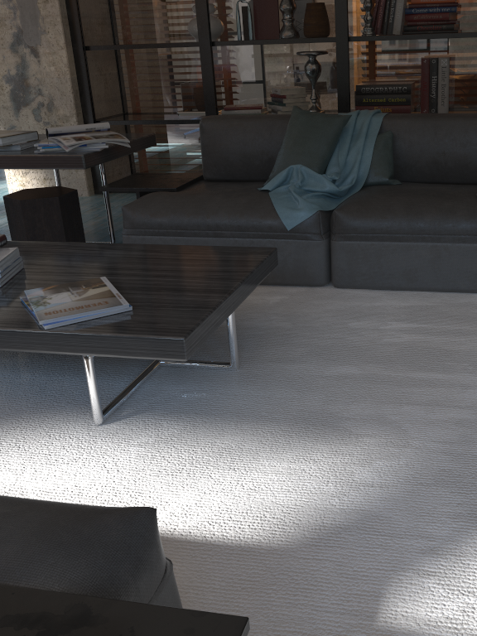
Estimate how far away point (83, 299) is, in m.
2.239
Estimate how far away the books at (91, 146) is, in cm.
369.4
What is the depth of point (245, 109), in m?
5.348
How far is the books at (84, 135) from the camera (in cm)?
367.4
